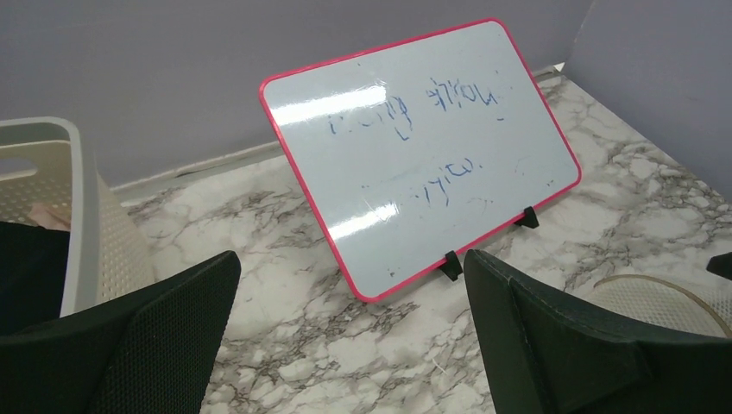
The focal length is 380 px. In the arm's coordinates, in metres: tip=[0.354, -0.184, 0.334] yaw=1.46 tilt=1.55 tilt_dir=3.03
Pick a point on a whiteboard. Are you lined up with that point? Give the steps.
Whiteboard: at (423, 141)
Spot straight below the gripper: below the picture
Gap right in the picture: about 0.090 m
Gap up in the picture: about 0.309 m
Picture right, in the arm's axes = (cos(yaw), sin(yaw)) = (cos(1.46), sin(1.46)) = (0.111, 0.994)
Picture up, in the arm's axes = (-sin(yaw), cos(yaw)) = (-0.994, 0.111)
Move = gap right * picture right + gap up * picture up = 0.090 * (0.111, 0.994) + 0.309 * (-0.994, 0.111) = (-0.297, 0.124) m
Target = tip + move = (0.354, -0.184) + (-0.297, 0.124) = (0.057, -0.060) m
Length of the move = sqrt((-0.297)^2 + 0.124^2) = 0.322 m
Lined up (within 0.02 m)? 0.322 >= 0.02, so no
